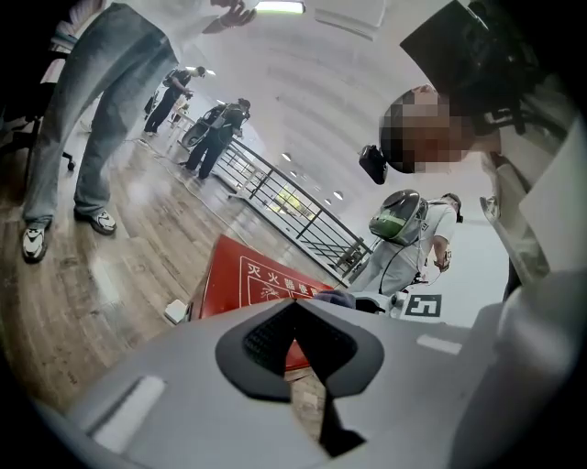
farther of point 357,295 and point 191,212: point 191,212
farther of point 192,179 and point 271,219: point 271,219
farther of point 259,206 and point 201,198: point 259,206
point 192,169 camera range: 2.01 m
d(point 192,179, point 271,219): 1.72 m
